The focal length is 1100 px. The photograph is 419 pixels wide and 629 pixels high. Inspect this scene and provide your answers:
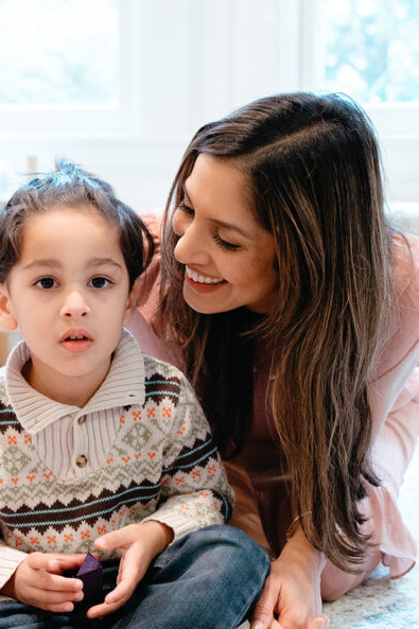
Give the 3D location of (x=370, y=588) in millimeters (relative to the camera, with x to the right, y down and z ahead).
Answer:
(229, 389, 1594)

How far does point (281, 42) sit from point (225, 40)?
0.16 metres

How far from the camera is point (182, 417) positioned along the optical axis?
1285mm

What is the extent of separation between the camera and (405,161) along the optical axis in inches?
120

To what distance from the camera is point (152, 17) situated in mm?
3226

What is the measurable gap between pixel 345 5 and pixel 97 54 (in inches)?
30.9

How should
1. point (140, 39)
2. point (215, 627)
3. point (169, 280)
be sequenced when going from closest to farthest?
point (215, 627) < point (169, 280) < point (140, 39)

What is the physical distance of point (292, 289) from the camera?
1.29 m

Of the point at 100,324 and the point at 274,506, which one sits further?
the point at 274,506

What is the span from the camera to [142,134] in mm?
3309

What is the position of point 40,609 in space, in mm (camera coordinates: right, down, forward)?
(-184, 320, 1207)

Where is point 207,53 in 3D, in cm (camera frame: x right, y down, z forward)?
(-1, -77, 321)

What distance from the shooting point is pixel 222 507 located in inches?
52.3

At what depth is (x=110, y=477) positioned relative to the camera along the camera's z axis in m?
1.24

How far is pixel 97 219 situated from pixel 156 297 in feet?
1.03

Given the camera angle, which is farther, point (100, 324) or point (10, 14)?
point (10, 14)

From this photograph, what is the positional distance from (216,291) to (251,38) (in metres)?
1.99

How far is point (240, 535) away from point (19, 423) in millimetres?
276

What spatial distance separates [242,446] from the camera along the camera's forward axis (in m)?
1.52

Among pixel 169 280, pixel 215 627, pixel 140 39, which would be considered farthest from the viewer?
pixel 140 39

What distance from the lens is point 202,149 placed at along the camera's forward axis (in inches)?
52.2

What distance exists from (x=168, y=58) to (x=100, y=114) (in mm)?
304

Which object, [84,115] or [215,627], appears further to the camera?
[84,115]
